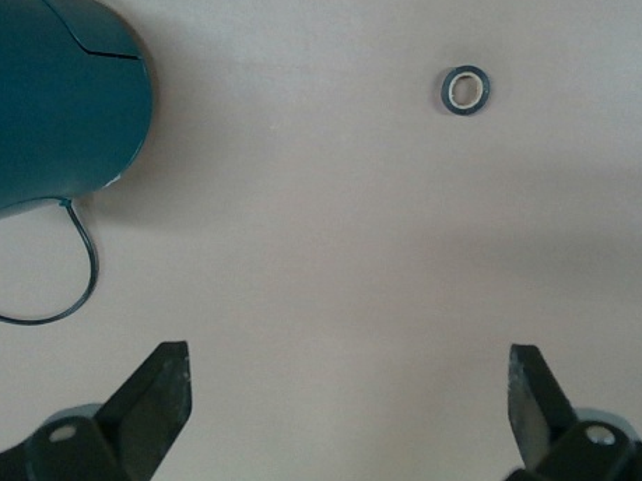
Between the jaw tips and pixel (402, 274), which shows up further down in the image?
the jaw tips
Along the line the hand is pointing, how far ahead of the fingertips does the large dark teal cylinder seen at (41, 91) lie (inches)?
10.7
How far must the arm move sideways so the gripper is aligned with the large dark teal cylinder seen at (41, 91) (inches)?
left by 10.3
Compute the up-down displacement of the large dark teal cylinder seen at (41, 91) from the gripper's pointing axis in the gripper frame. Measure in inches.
up by 4.1
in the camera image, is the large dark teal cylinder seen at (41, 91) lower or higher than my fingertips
higher
